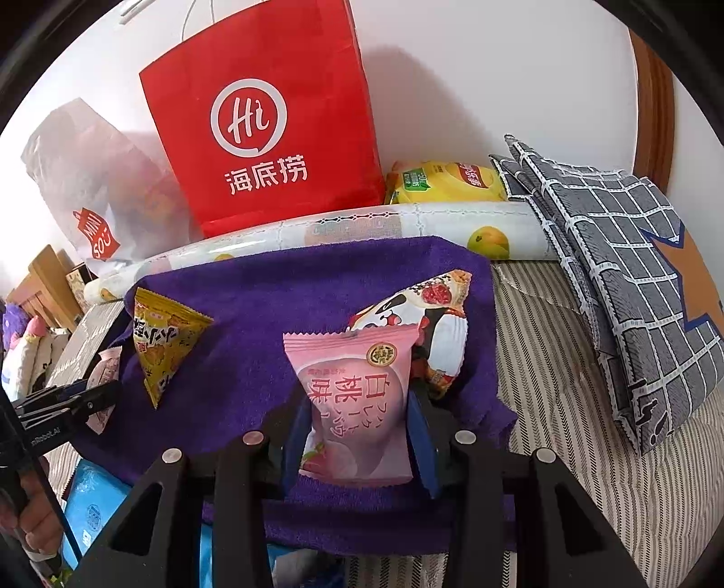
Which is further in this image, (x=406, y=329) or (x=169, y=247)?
(x=169, y=247)

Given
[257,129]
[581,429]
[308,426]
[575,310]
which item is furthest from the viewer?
[257,129]

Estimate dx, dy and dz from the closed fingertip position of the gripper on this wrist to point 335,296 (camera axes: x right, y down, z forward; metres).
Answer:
(-0.019, -0.051, 0.093)

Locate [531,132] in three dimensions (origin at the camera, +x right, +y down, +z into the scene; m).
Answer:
(0.240, -0.253, 0.267)

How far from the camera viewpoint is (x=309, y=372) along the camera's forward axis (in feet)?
0.351

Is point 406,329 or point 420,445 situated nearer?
point 420,445

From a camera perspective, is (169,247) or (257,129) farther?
(169,247)

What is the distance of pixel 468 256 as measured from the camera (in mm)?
196

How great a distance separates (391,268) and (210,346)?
16.3 centimetres

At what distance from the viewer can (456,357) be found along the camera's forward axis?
11.1 centimetres

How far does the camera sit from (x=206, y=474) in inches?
2.47

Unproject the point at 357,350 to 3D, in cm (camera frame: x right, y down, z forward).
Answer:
(0.0, 1.4, 11.0)

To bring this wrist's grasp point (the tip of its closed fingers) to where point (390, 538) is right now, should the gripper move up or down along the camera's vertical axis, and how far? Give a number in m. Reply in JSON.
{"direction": "down", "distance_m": 0.055}

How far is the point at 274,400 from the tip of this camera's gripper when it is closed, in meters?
0.071

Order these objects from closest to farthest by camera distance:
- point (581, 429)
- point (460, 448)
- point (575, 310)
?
point (460, 448)
point (581, 429)
point (575, 310)

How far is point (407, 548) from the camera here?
3.17 inches

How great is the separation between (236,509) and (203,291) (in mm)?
249

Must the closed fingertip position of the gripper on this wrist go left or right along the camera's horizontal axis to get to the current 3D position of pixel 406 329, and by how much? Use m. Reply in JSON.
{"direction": "right", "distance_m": 0.019}

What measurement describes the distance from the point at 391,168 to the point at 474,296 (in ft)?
0.812

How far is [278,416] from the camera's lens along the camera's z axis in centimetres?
8.7

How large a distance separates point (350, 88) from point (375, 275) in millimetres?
163

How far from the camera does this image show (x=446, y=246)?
20.2cm

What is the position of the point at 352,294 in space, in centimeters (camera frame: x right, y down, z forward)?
(-0.4, -1.6, 22.1)

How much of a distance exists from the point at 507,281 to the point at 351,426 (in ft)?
0.631

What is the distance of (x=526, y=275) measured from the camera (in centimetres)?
21.9

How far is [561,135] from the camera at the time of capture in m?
0.255

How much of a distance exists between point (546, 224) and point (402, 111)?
0.746 feet
